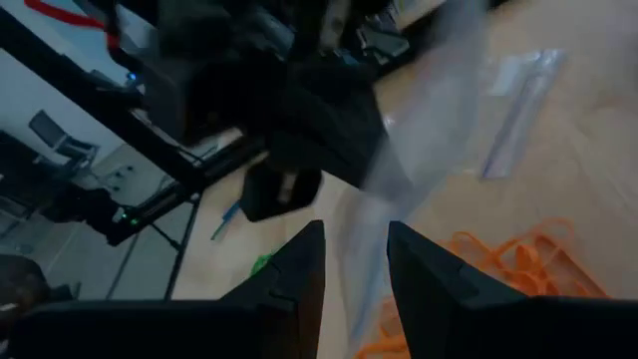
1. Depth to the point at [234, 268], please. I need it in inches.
16
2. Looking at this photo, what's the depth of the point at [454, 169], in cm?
31
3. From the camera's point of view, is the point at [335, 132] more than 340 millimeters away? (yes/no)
no
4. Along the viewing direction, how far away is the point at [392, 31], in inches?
19
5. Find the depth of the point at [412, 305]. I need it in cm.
8
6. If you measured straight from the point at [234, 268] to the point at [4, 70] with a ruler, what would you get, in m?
4.27
